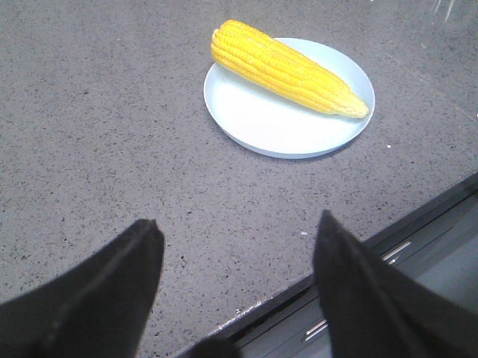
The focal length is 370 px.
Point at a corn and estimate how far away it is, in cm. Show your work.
Location: (243, 48)
Edge pixels: (213, 33), (367, 114)
Size in pixels = √((367 − 213)² + (114 − 33)²) = 174 px
True size ≈ 18.3 cm
Distance = focal length × true size ÷ size in pixels = 370 × 18.3 ÷ 174 = 38.9 cm
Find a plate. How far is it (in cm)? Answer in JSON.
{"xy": [267, 123], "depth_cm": 38.1}
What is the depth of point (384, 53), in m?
0.453
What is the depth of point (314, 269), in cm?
12.1
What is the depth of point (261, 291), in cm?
27.9
